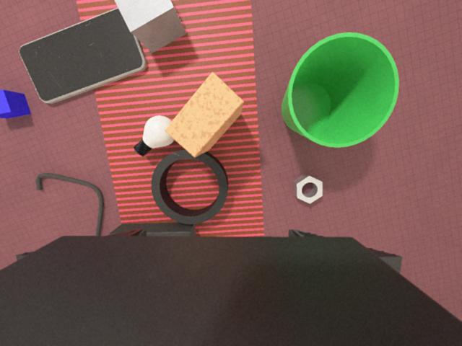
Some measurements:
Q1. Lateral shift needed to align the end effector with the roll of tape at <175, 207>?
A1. left by 6.5 cm

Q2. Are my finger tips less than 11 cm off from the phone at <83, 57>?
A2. nope

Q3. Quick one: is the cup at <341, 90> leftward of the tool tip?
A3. nope

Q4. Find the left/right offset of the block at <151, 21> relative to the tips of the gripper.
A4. left by 6.8 cm

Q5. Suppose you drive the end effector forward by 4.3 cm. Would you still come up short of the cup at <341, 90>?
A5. yep

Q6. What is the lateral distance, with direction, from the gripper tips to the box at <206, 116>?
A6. left by 1.1 cm

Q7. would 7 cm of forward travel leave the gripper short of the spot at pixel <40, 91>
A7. yep

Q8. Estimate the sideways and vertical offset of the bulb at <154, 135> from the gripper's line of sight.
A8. left by 7.8 cm; up by 7.7 cm

